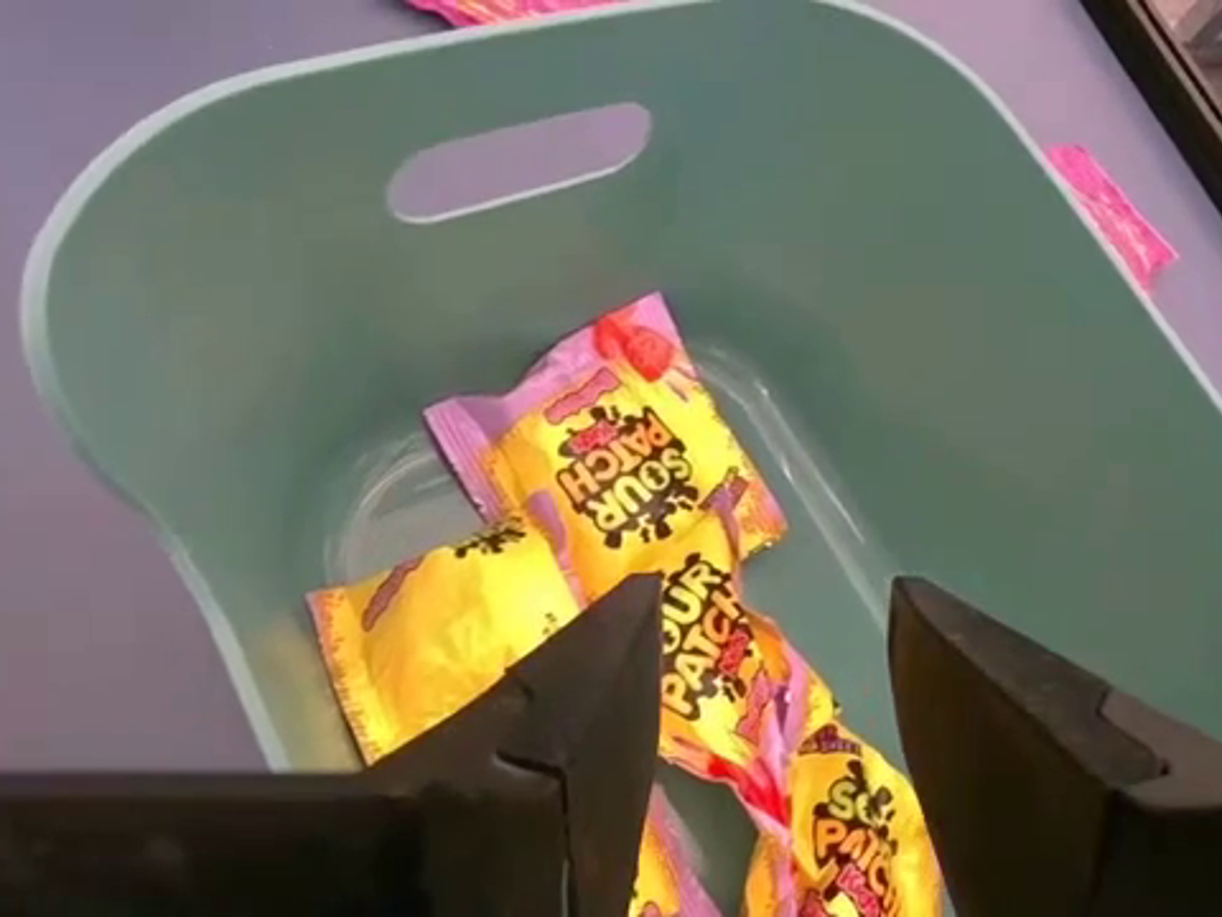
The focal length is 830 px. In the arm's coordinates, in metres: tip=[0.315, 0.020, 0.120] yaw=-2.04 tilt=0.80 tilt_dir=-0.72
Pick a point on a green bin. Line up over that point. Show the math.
Green bin: at (141, 207)
Spot straight below the gripper: (628, 712)
Error right in the image ≈ -0.094 m
Error up in the image ≈ 0.055 m
Image right, in the arm's axes = (cos(yaw), sin(yaw)) = (cos(-2.04), sin(-2.04)) = (-0.452, -0.892)
Image up, in the arm's axes = (-sin(yaw), cos(yaw)) = (0.892, -0.452)
Move = error right · image right + error up · image up = -0.094 · (-0.452, -0.892) + 0.055 · (0.892, -0.452) = (0.092, 0.059) m
Target = tip + move = (0.315, 0.020) + (0.092, 0.059) = (0.407, 0.079) m
Length of the move = √(0.092² + 0.059²) = 0.109 m
Already lined up (within 0.02 m)? 0.109 ≥ 0.02, so no
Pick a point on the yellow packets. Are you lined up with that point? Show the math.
Yellow packets: at (612, 485)
Spot straight below the gripper: (628, 712)
Error right in the image ≈ -0.011 m
Error up in the image ≈ 0.059 m
Image right, in the arm's axes = (cos(yaw), sin(yaw)) = (cos(-2.04), sin(-2.04)) = (-0.452, -0.892)
Image up, in the arm's axes = (-sin(yaw), cos(yaw)) = (0.892, -0.452)
Move = error right · image right + error up · image up = -0.011 · (-0.452, -0.892) + 0.059 · (0.892, -0.452) = (0.058, -0.017) m
Target = tip + move = (0.315, 0.020) + (0.058, -0.017) = (0.373, 0.003) m
Length of the move = √(0.058² + (-0.017)²) = 0.060 m
Lined up (within 0.02 m)? 0.060 ≥ 0.02, so no
